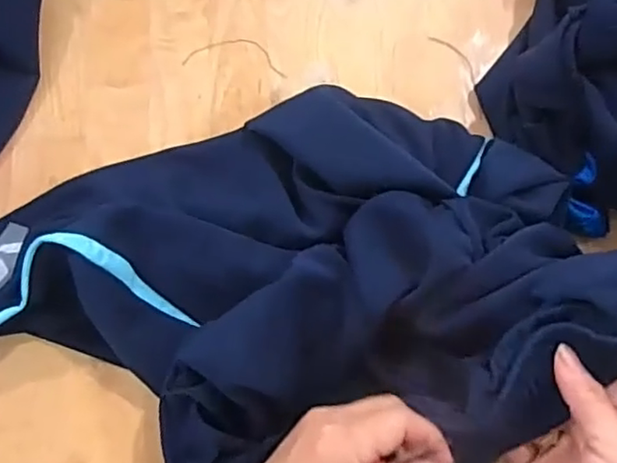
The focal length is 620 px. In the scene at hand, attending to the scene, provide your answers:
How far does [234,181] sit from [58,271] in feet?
0.424

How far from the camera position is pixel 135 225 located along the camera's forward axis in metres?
0.401

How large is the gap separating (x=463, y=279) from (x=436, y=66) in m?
0.192

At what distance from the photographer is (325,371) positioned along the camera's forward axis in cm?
39.7

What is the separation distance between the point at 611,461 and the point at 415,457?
0.306 feet

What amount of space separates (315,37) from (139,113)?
0.154 meters

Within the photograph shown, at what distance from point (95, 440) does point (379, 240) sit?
0.755 feet

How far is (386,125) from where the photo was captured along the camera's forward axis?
43.7 cm

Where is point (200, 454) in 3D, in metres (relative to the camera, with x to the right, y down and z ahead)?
(-0.063, 0.126, 0.371)

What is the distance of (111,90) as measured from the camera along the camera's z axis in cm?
48.2

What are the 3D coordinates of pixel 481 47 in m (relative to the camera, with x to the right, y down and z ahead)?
(0.137, -0.148, 0.487)

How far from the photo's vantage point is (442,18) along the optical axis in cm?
49.5

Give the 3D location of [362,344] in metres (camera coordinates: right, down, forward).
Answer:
(0.033, 0.068, 0.399)

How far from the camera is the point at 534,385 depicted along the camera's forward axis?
0.354 m

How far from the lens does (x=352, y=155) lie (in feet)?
1.389

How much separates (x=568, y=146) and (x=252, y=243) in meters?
0.219

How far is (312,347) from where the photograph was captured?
0.385 metres

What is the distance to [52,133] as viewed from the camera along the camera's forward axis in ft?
1.553
